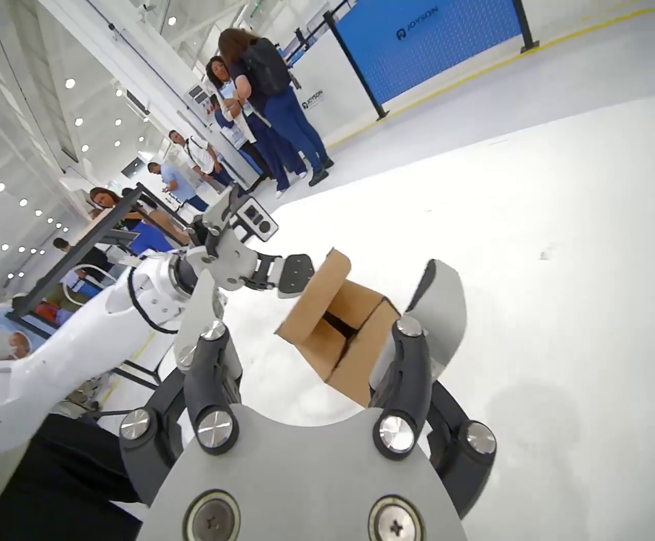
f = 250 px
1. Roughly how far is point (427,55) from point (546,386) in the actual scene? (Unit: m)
Approximately 3.070 m.
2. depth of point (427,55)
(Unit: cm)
I'd estimate 218.2 cm.
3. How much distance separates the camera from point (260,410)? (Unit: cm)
Roughly 32.4 cm from the viewpoint.
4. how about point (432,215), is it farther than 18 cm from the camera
Yes
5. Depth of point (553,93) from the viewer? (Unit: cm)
About 130.9 cm from the camera.
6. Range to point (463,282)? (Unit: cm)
I'd say 25.0 cm.
